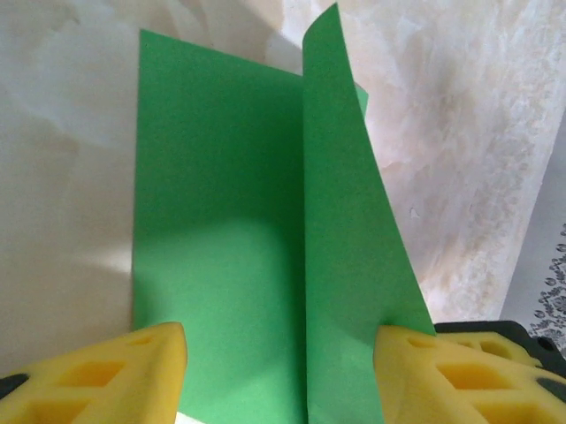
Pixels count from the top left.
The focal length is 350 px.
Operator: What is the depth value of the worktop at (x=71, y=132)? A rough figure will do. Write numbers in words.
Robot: Seven centimetres
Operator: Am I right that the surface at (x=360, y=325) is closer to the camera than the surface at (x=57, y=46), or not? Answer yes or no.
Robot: No
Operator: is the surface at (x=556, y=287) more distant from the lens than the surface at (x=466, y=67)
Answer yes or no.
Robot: Yes
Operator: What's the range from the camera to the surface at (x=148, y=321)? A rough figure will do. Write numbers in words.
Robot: Ten centimetres
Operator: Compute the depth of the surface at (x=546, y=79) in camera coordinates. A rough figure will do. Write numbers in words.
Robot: Thirty-seven centimetres
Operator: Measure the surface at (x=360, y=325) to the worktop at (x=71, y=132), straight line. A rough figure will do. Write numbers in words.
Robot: Nine centimetres
